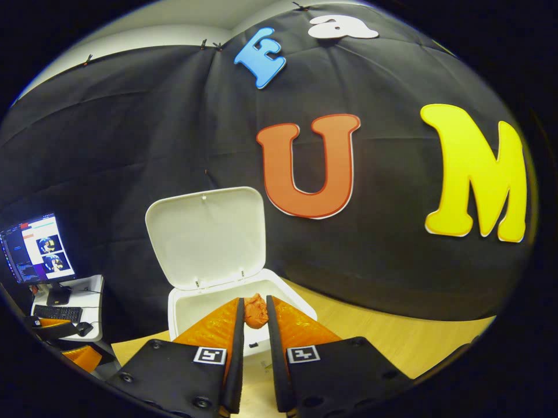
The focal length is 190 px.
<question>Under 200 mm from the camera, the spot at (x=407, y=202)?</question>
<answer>no</answer>
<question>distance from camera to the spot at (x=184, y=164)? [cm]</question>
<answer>about 61.5 cm</answer>
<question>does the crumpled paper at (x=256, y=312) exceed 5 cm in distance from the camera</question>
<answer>yes</answer>
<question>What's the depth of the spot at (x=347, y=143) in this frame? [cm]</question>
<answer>about 37.9 cm</answer>
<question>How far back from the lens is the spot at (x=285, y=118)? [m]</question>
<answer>about 0.453 m</answer>
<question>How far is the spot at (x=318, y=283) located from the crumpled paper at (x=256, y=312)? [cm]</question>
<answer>about 46.4 cm</answer>
